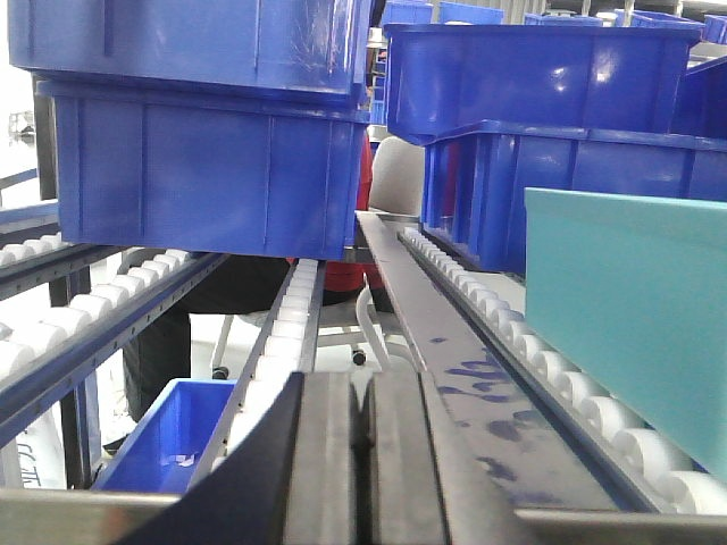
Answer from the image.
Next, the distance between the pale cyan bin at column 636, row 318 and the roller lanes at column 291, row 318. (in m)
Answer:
0.246m.
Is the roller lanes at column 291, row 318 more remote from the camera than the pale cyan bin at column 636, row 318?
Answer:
Yes.
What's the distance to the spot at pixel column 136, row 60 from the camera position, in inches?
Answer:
21.4in.
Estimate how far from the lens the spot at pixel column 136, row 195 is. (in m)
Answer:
0.616m.
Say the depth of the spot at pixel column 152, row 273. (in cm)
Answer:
58.2cm.
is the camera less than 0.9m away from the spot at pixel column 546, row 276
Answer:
Yes.
